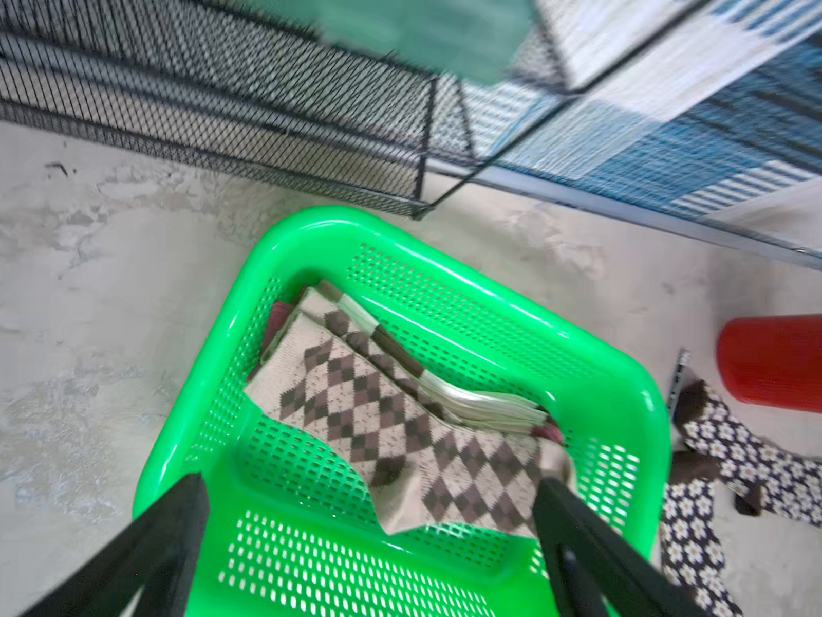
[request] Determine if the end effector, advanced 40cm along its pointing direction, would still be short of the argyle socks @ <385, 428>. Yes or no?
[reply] No.
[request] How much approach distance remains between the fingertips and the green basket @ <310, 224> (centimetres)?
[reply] About 17.1cm.
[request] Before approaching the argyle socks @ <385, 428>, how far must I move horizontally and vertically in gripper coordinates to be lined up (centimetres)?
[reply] 0.3cm to the right, then 13.3cm down.
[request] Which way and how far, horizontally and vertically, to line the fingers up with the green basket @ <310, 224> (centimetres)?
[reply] 4.9cm to the left, then 2.4cm up.
